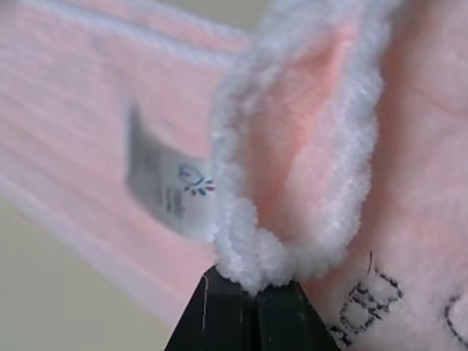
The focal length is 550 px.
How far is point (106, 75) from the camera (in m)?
0.277
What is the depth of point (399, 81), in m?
0.154
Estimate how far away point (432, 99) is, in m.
0.152
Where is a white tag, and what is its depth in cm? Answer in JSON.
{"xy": [171, 185], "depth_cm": 22.5}
